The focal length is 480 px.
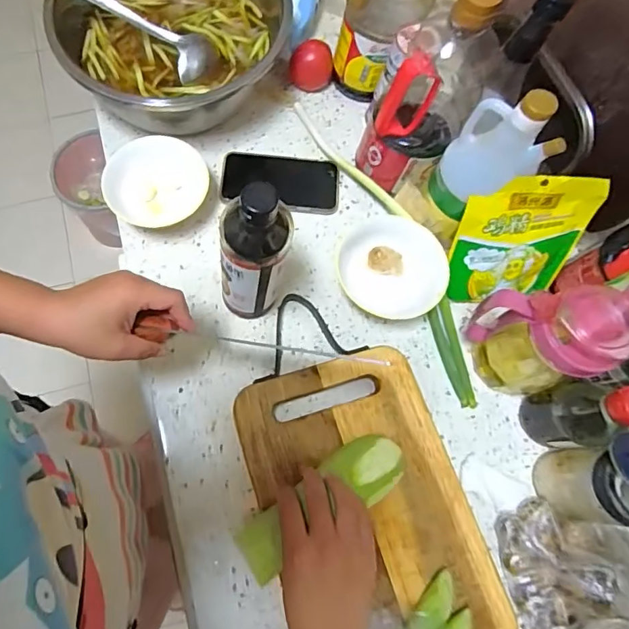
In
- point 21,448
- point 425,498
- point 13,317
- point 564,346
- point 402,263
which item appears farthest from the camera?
point 402,263

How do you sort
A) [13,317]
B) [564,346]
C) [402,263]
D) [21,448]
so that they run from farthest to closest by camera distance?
[402,263], [564,346], [13,317], [21,448]

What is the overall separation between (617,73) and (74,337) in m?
0.576

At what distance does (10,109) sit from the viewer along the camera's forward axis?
59.80 inches

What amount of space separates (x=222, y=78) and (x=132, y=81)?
0.115 m

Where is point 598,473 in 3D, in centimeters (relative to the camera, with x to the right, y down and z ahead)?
(24.4, 13.8, 48.5)

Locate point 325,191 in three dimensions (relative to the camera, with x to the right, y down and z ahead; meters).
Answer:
(0.011, -0.206, 0.801)

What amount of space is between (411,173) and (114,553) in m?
0.490

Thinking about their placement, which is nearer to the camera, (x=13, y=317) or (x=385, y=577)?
(x=13, y=317)

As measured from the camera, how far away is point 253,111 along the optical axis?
2.140 ft

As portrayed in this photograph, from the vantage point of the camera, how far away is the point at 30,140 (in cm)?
149.2

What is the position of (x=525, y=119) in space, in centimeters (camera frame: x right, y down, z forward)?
(18.1, -17.5, 45.2)

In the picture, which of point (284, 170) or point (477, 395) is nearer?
point (477, 395)

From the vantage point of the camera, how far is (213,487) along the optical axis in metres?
0.514

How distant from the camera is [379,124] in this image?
55.2cm

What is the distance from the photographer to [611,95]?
1.744ft

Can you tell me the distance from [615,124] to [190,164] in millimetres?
460

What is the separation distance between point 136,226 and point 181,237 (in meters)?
0.057

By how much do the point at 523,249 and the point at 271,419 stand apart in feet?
1.075

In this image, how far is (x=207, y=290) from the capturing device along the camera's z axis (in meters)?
0.567

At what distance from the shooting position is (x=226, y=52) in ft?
1.991

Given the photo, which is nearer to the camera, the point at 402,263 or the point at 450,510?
the point at 450,510

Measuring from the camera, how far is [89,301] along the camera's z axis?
0.368 m
